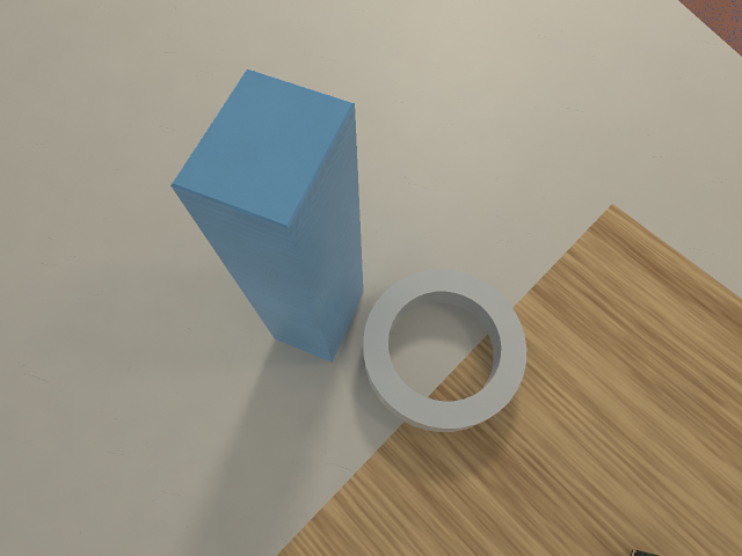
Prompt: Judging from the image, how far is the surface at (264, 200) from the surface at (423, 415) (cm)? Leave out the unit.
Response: 19.9

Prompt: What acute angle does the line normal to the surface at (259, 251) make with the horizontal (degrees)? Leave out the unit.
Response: 0

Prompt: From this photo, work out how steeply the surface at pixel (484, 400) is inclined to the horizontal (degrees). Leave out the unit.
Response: 0

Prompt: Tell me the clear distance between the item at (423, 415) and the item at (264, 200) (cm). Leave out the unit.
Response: 1.4

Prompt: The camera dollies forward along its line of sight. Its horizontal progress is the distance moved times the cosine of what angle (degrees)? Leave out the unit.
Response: 68

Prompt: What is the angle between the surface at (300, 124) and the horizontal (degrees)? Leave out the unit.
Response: 0

